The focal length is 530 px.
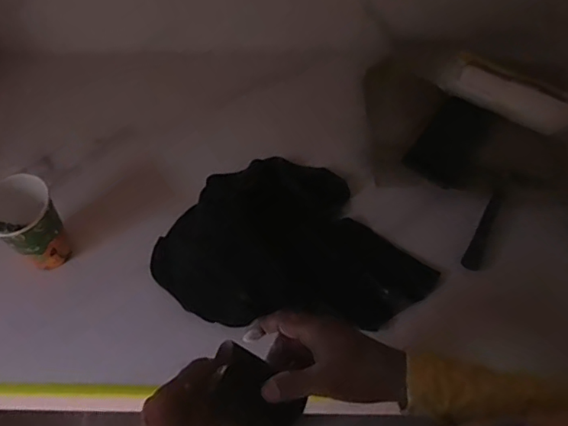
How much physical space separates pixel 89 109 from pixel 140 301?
33.8 cm

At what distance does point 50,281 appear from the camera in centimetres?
78.6

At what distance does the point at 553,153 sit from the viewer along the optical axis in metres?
0.842

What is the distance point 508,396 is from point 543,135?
0.551 metres

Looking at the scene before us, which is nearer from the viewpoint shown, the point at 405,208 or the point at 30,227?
the point at 30,227

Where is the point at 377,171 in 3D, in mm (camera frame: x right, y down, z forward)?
(146, -65, 835)

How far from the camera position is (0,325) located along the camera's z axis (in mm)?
743

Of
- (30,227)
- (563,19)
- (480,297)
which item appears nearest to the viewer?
(30,227)

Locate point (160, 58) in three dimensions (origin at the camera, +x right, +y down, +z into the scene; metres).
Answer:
(-0.212, -0.266, 0.896)

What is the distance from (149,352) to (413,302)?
412mm

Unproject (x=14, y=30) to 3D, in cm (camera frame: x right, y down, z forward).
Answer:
(-45.9, -31.1, 87.1)

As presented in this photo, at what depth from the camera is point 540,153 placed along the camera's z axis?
843 mm

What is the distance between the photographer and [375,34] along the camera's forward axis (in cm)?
93.0

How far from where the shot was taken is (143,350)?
82.1 cm

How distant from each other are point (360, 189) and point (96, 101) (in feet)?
1.548

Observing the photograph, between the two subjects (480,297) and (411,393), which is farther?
(480,297)

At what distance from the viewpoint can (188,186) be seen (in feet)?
2.842

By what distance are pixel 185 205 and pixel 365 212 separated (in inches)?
11.54

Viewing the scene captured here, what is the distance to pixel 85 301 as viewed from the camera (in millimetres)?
805

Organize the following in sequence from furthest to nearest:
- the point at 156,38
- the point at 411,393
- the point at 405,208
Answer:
1. the point at 156,38
2. the point at 405,208
3. the point at 411,393

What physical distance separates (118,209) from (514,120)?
25.85 inches

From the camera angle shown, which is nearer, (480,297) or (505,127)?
(480,297)

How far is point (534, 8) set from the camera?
3.274 ft
